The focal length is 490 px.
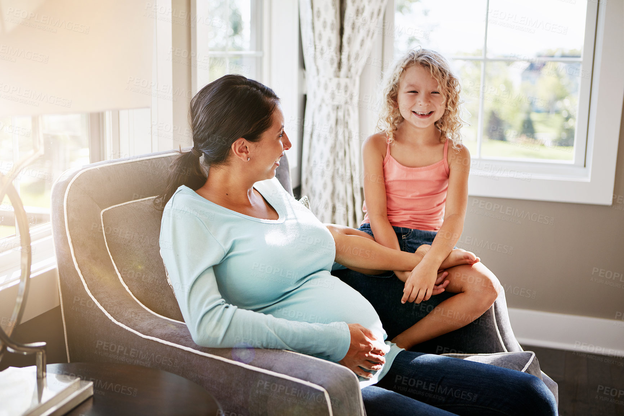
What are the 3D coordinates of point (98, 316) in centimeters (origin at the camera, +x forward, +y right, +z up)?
(113, -49, -25)

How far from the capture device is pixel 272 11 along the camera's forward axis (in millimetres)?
2771

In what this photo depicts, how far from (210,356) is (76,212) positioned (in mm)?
484

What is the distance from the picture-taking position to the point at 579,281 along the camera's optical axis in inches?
103

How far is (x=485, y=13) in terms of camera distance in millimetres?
2648

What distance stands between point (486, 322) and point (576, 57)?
5.81ft

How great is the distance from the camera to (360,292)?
5.48 ft

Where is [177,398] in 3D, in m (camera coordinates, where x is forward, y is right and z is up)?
(0.89, -0.24, -0.34)

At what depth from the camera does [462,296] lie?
1520 mm

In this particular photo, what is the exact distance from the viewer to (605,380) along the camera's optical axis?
2.28 metres

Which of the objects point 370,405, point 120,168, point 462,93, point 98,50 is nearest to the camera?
point 98,50

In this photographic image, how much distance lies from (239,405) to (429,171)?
47.0 inches

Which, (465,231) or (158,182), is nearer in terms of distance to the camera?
(158,182)

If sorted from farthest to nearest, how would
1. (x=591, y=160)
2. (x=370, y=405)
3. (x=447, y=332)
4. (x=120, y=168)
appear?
(x=591, y=160) → (x=447, y=332) → (x=120, y=168) → (x=370, y=405)

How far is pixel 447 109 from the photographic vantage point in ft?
6.13

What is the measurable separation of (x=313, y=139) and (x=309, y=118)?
4.9 inches

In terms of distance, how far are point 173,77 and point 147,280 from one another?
34.4 inches

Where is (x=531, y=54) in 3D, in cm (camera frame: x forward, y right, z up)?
(265, 117, 82)

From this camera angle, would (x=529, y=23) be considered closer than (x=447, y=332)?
No

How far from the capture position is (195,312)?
3.32 ft

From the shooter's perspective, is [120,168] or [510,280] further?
[510,280]

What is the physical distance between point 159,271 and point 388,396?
0.64 metres

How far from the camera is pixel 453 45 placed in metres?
2.72
